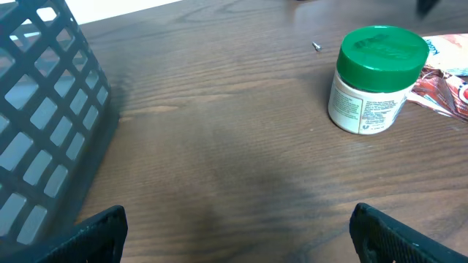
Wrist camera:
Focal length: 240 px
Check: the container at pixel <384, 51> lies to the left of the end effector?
no
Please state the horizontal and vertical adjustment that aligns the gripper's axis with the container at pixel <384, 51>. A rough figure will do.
Go 0.12m right and 0.05m up.
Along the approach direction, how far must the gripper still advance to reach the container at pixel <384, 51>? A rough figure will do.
0.13m from the fingertips.
